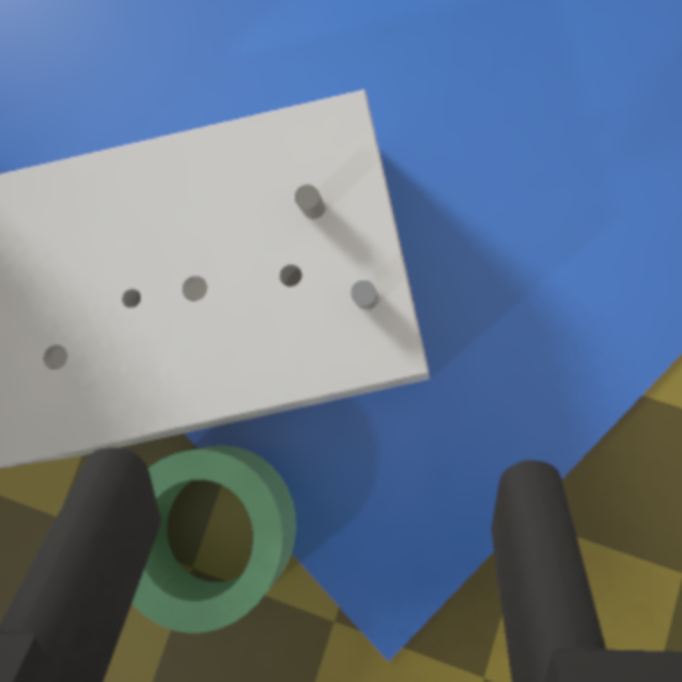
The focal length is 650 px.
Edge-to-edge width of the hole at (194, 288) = 0.3 inches
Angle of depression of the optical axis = 81°
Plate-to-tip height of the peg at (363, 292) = 0.3 inches
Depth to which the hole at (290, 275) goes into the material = 0.4 inches
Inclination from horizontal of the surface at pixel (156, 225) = 0°
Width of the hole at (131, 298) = 0.2 inches
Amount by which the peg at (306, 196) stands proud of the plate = 0.4 inches
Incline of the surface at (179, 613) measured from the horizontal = 0°
